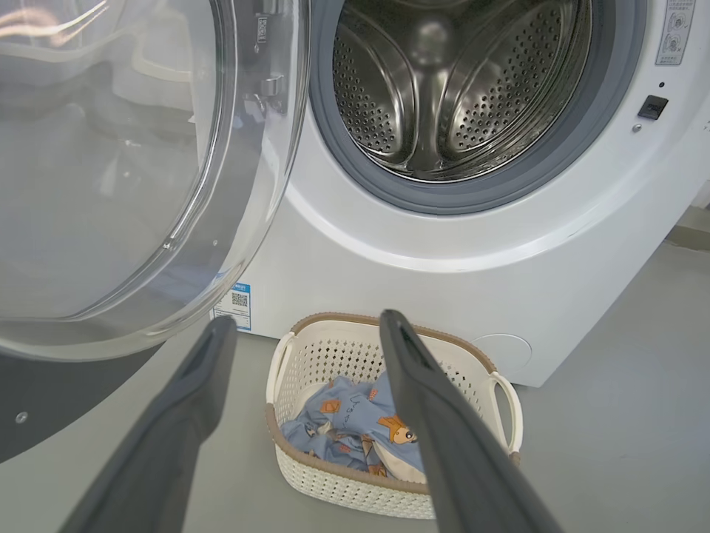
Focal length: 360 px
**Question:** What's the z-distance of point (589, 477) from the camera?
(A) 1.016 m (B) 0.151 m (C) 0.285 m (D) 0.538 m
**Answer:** D

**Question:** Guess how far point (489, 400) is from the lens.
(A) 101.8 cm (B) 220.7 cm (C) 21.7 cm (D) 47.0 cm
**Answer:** D

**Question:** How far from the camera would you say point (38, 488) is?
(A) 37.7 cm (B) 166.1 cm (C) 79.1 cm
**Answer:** A

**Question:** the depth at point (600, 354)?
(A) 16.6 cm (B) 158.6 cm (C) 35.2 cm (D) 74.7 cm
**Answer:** D

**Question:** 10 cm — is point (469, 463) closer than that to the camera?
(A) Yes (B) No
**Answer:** A

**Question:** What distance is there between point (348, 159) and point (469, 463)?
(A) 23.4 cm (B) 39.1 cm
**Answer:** B

